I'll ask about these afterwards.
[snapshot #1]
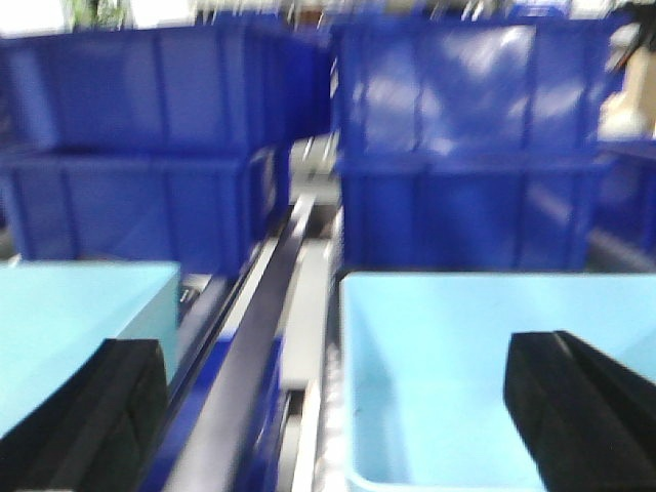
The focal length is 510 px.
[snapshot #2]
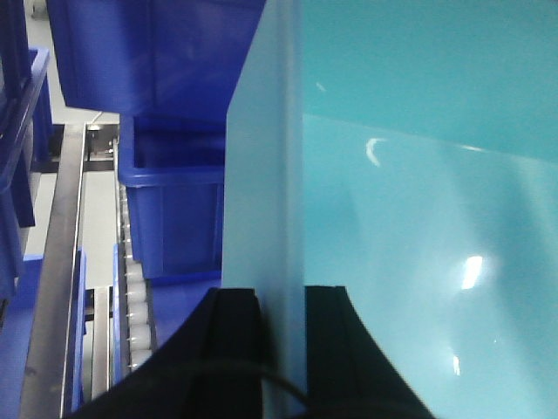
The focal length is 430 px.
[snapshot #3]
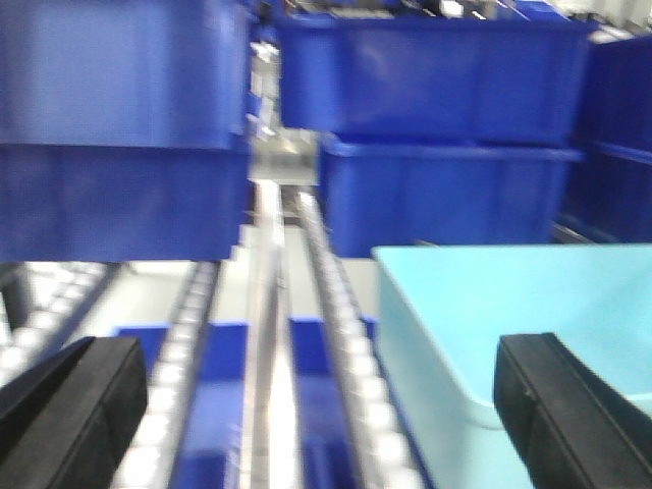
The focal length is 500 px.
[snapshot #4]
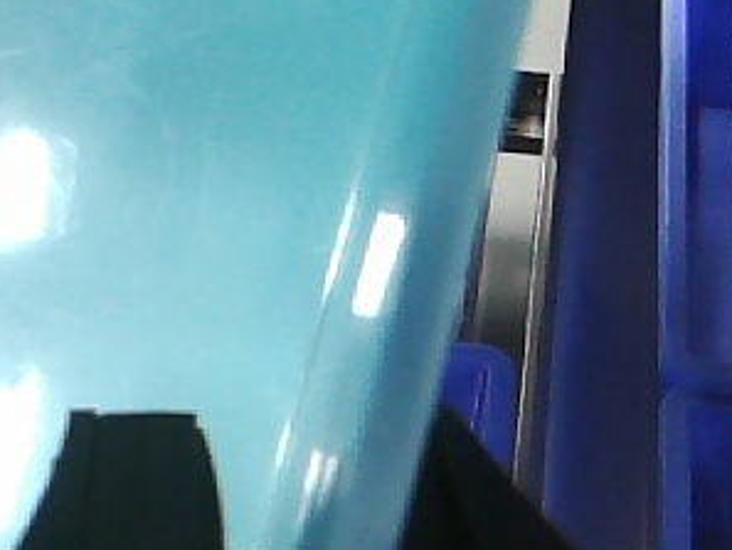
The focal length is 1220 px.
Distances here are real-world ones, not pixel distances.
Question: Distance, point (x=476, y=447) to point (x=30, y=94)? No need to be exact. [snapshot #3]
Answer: Looks like 51 cm.

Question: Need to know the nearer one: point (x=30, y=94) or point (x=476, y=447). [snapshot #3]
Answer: The closer one is point (x=476, y=447).

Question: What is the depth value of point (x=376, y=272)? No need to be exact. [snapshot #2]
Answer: That's 23 cm.

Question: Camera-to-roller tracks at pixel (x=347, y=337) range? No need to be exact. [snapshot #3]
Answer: It's 49 cm away.

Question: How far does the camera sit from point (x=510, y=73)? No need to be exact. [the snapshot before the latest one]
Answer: It's 71 cm away.

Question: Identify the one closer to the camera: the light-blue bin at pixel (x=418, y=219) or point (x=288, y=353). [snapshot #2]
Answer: That would be point (x=288, y=353).

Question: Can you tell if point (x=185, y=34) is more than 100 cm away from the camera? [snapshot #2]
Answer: No.

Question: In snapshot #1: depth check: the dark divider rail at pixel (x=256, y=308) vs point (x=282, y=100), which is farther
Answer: Point (x=282, y=100) is farther.

